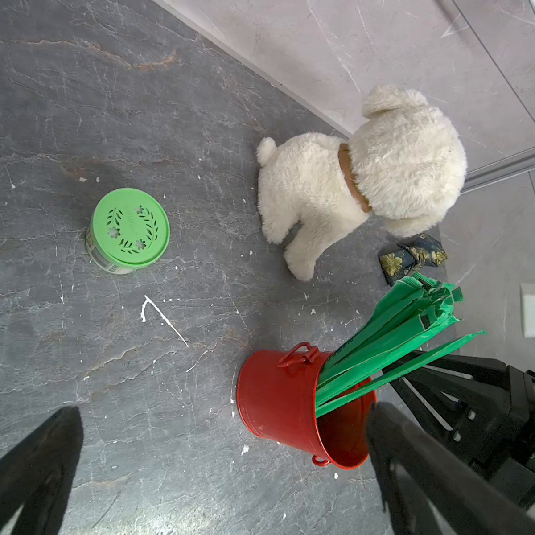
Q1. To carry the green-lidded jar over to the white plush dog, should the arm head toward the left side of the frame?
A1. no

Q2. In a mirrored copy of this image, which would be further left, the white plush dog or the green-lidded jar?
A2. the white plush dog

